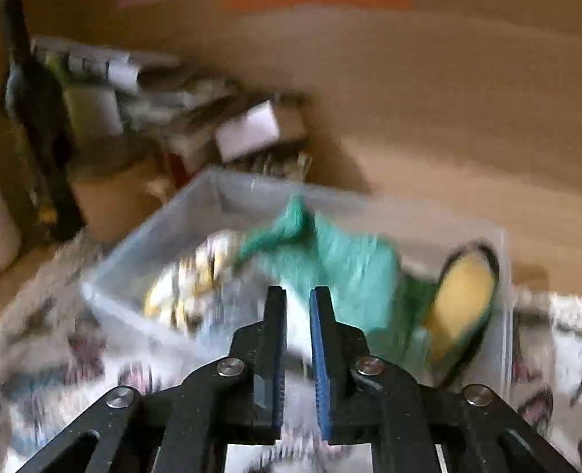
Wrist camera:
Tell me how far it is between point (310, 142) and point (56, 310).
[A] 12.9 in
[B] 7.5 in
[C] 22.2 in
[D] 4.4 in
A
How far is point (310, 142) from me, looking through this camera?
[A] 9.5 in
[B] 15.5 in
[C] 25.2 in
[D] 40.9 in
B
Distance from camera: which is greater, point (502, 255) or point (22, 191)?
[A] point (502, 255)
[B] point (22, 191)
B
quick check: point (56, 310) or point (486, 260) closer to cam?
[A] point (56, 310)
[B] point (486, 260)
B
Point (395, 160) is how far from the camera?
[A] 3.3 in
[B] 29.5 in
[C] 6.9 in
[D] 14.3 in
D
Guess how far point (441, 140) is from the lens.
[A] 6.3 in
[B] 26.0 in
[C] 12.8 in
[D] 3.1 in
C
